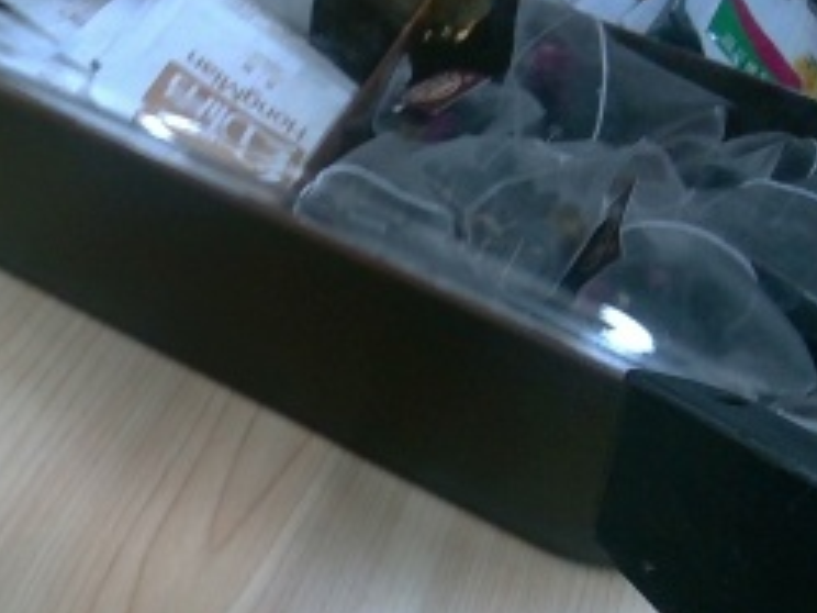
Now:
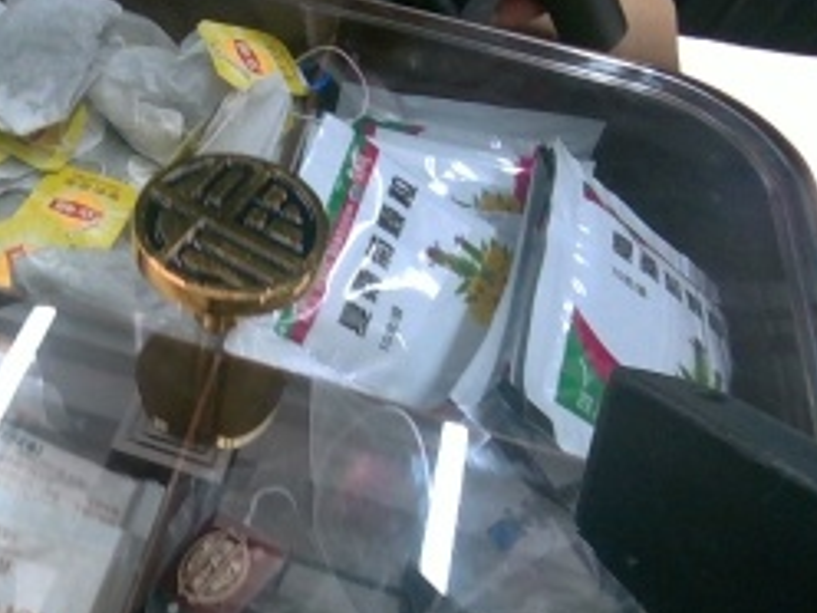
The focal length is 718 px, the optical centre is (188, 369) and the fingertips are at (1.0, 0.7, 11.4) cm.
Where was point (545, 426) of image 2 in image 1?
[696, 43]
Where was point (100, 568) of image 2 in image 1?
[334, 109]
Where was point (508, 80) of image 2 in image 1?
out of view
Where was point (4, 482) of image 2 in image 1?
[275, 41]
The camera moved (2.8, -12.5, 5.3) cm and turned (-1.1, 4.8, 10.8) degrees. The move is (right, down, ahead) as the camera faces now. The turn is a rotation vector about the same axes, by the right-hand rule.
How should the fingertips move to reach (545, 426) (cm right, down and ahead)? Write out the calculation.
In image 1: (696, 43)
Lens distortion: small
Corrected for the turn = (696, 43) rotated by (1.1, -4.8, -10.8) degrees = (548, -38)
Disparity in y = -38 - 426 = -464 px
Pixels from centre = -38 - 369 = -407 px
Depth = (focal length × move down - pixels from centre × move ahead) / disparity = (718 × (-12.5) - (-407) × 5.3) / (-464) = (-8975 - (-2157.1)) / (-464) = -6817.9 / (-464) = 14.7 cm
Right of the camera = (x - centre x) × depth / focal length = (545 - 188) × 14.7 / 718 = 7.3 cm
Down from the camera = (y - centre y) × depth / focal length = (426 - 369) × 14.7 / 718 = 1.2 cm
From the fingertips = (right, down, depth) - fingertips = (7.3, 1.2, 14.7) - (1.0, 0.7, 11.4) = (6.3, 0.5, 3.3) cm
If I closed now, would that point be between the fingertips? no
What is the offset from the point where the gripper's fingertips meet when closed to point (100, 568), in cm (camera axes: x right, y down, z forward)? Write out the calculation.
In image 1: (334, 109)
Lens distortion: small
Corrected for the turn = (334, 109) rotated by (1.1, -4.8, -10.8) degrees = (221, 79)
Disparity in y = 79 - 568 = -489 px
Pixels from centre = 79 - 369 = -290 px
Depth = (focal length × move down - pixels from centre × move ahead) / disparity = (718 × (-12.5) - (-290) × 5.3) / (-489) = (-8975 - (-1537)) / (-489) = -7438 / (-489) = 15.2 cm
Right of the camera = (x - centre x) × depth / focal length = (100 - 188) × 15.2 / 718 = -1.9 cm
Down from the camera = (y - centre y) × depth / focal length = (568 - 369) × 15.2 / 718 = 4.2 cm
From the fingertips = (right, down, depth) - fingertips = (-1.9, 4.2, 15.2) - (1.0, 0.7, 11.4) = (-2.9, 3.5, 3.8) cm
If I closed now, would that point be between the fingertips? no
